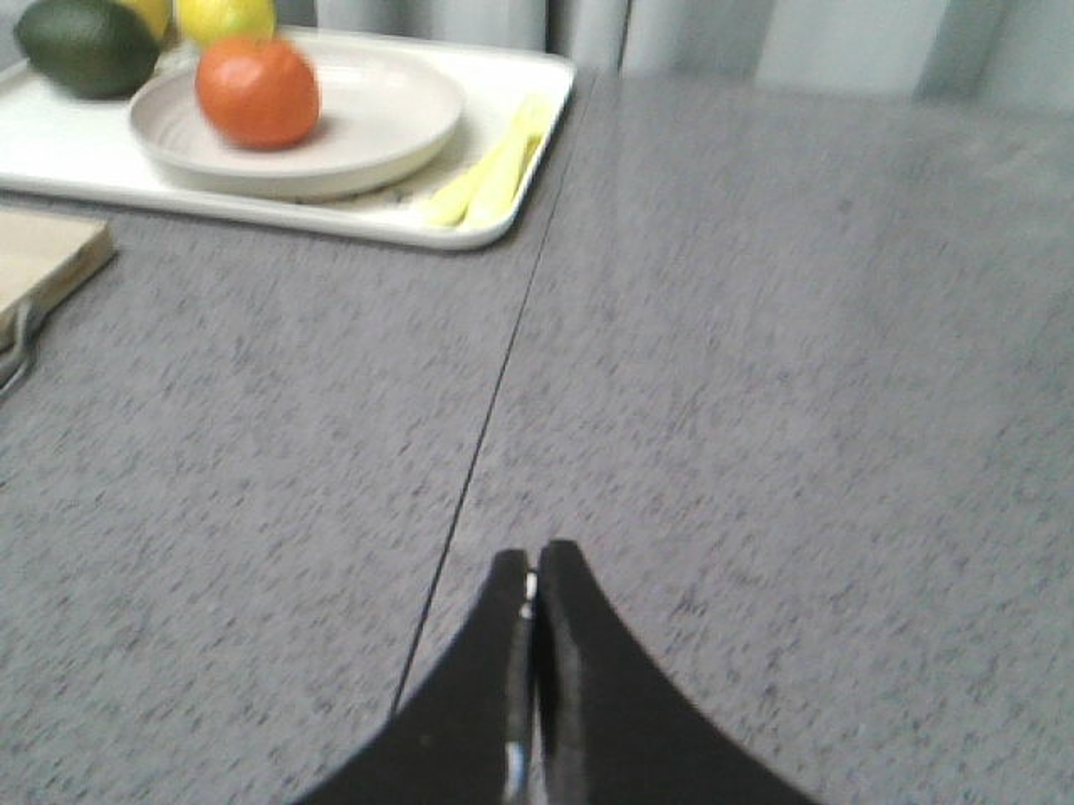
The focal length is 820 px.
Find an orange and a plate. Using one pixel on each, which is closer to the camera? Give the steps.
Orange: at (259, 93), depth: about 47.5 cm
Plate: at (390, 109), depth: about 58.5 cm
Compare the depths: 47.5 < 58.5
Closer: orange
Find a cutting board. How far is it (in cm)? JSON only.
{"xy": [51, 252], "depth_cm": 40.1}
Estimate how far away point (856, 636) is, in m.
0.27
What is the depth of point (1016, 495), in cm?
31.7
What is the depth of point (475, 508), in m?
0.30
